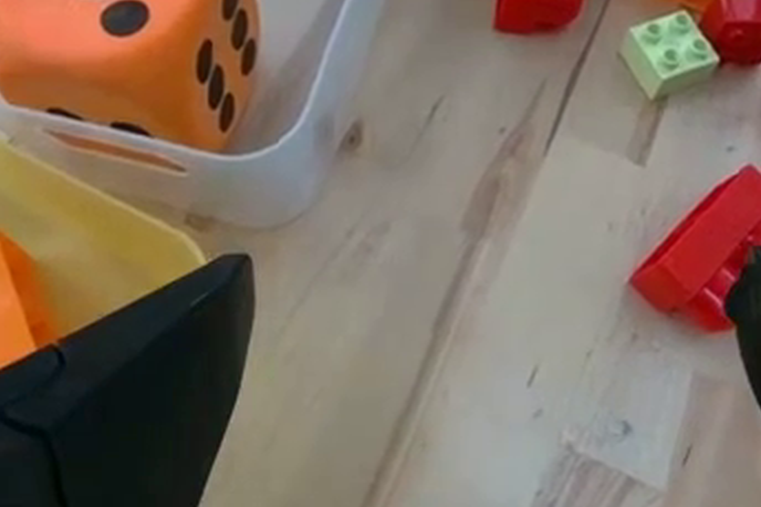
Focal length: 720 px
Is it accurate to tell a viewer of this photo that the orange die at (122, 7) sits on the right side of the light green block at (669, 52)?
No.
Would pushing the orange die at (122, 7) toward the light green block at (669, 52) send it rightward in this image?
Yes.
